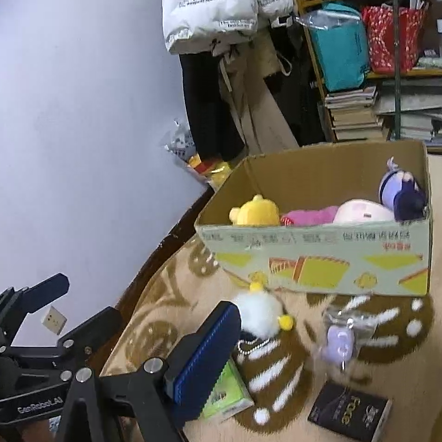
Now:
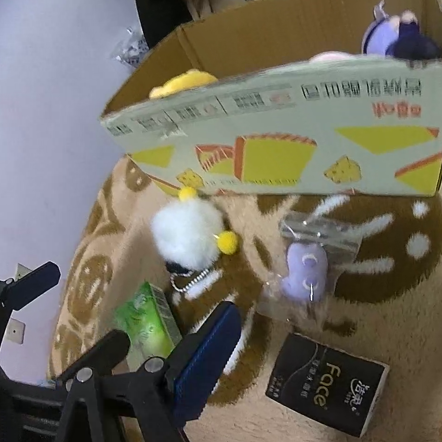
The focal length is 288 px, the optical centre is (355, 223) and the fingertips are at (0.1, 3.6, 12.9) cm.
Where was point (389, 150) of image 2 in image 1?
[394, 268]
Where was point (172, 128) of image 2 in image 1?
[255, 245]
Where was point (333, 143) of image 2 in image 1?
[359, 264]
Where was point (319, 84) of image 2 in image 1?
[353, 233]
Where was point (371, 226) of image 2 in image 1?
[384, 315]
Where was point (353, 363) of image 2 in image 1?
[368, 398]
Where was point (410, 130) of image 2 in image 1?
[406, 257]
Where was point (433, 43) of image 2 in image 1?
[422, 198]
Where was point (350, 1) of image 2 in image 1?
[370, 154]
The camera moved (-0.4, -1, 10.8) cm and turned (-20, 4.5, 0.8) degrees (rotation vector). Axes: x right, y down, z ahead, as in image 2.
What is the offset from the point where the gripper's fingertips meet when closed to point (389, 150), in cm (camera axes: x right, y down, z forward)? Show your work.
Same point in image 1: (394, 268)
Lens distortion: too large to triangulate
Depth by eye ~ 16.1 cm
Right of the camera ~ 2.0 cm
Down from the camera ~ -4.2 cm
Offset = (right, down, depth) - fingertips = (2.0, -4.2, 16.1) - (0.1, 3.6, 12.9) = (1.9, -7.8, 3.2) cm
If I closed now, would that point be between the fingertips? no
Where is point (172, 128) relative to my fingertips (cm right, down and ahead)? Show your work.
Same point in image 1: (255, 245)
Lens distortion: too large to triangulate
Depth by eye ~ 14.6 cm
Right of the camera ~ -11.4 cm
Down from the camera ~ -5.9 cm
Offset = (right, down, depth) - fingertips = (-11.4, -5.9, 14.6) - (0.1, 3.6, 12.9) = (-11.5, -9.5, 1.7) cm
If I closed now, would that point be between the fingertips? no
